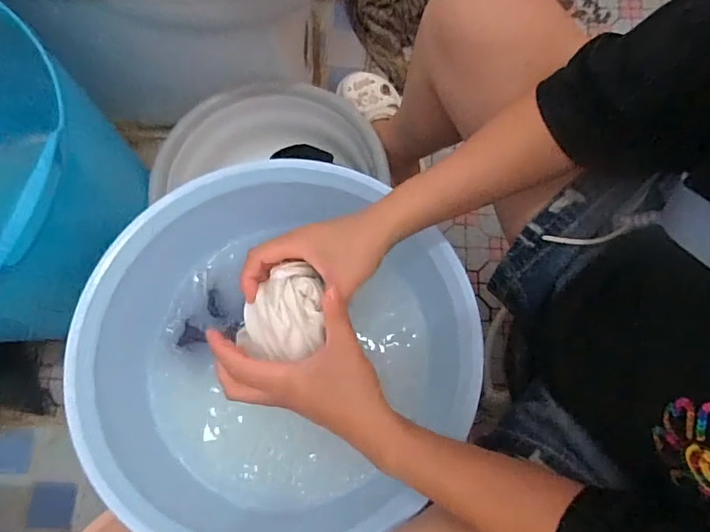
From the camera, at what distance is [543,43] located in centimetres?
41.5

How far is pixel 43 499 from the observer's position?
2.486 feet

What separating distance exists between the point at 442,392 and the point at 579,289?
17.2 centimetres

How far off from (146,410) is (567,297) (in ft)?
1.569

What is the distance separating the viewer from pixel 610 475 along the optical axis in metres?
0.394

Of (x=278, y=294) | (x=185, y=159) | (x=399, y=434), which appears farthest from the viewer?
(x=185, y=159)

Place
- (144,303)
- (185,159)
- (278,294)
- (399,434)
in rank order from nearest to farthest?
(399,434) < (278,294) < (144,303) < (185,159)

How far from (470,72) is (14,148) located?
2.416ft

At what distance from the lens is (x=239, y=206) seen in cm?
60.9

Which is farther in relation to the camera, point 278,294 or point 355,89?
point 355,89

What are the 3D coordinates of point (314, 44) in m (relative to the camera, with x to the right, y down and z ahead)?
(-0.075, -0.414, 0.946)

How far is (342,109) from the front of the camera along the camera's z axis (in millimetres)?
773

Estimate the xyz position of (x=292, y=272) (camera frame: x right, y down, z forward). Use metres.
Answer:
(-0.050, 0.005, 0.397)

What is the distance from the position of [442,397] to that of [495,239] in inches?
16.07

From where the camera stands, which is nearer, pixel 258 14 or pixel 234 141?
pixel 258 14

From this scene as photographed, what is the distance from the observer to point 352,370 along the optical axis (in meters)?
0.373

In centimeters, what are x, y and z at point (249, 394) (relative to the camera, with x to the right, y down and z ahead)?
(-8.1, 10.0, 38.1)

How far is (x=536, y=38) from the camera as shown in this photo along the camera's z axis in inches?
16.32

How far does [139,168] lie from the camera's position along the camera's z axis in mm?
785

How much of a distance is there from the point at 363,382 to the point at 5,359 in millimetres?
690

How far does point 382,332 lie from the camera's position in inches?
23.32

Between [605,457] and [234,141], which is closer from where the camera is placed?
[605,457]

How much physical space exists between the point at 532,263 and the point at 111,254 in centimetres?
43.5
